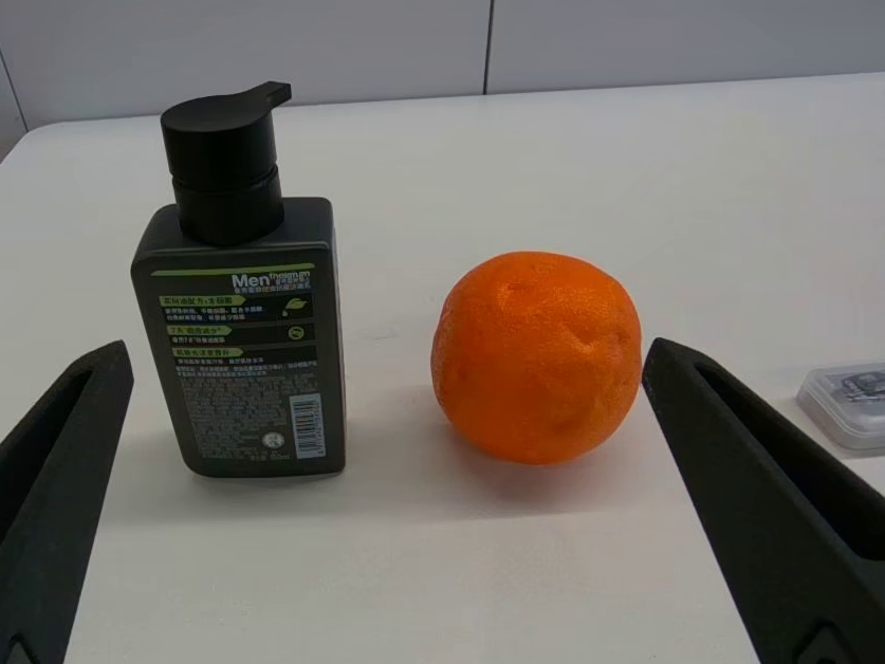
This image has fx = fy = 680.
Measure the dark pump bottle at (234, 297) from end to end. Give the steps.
True span ≈ 13.8 cm
Opposite edges: (222, 95), (246, 476)
Span in pixels = √((246 - 222)² + (476 - 95)²) = 382 px
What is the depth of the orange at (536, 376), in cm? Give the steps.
True span ≈ 7.6 cm
Opposite edges: (536, 252), (536, 463)
Span in pixels = 463 - 252 = 211 px
Depth = focal length × true span / span in pixels = 680 × 7.6 / 211 = 24.5 cm
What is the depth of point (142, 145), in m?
0.538
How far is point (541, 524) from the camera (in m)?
0.249
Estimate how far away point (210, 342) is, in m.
0.226
